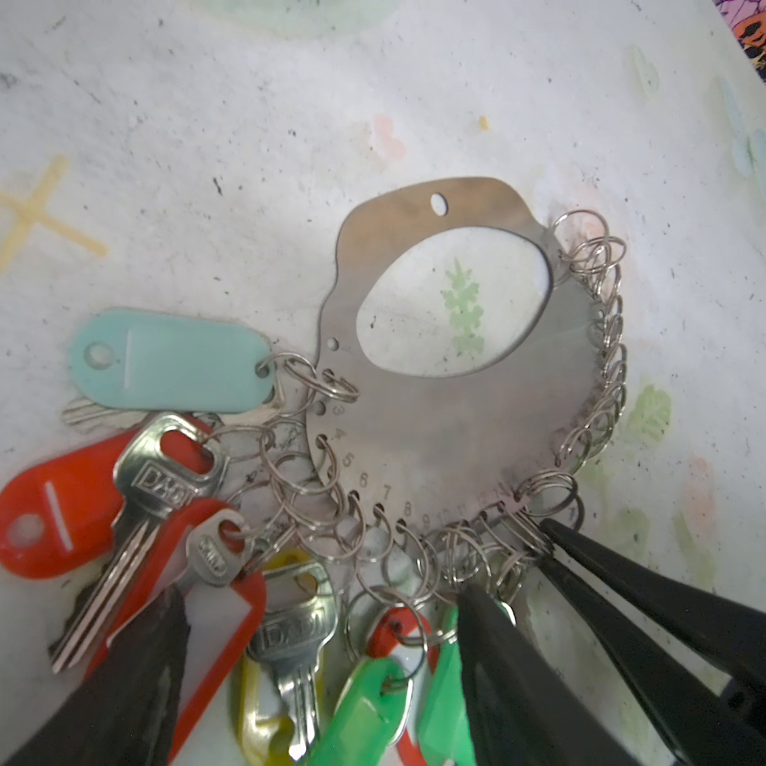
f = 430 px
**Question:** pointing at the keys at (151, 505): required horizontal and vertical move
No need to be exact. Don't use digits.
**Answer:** four centimetres left, then two centimetres up

